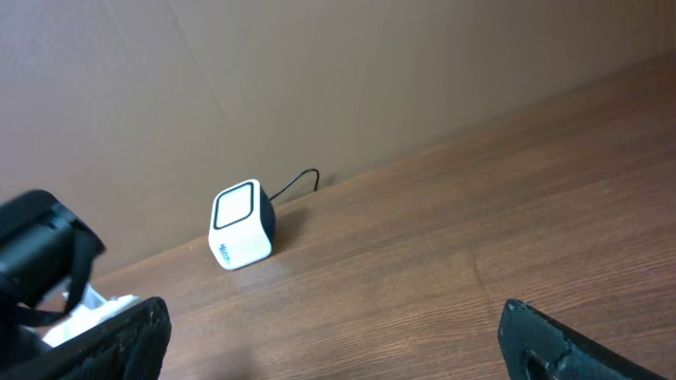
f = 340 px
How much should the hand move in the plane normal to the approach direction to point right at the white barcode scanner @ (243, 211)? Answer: 5.6 in left / 7.0 in down
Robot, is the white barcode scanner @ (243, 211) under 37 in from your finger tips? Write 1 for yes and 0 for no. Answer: 1
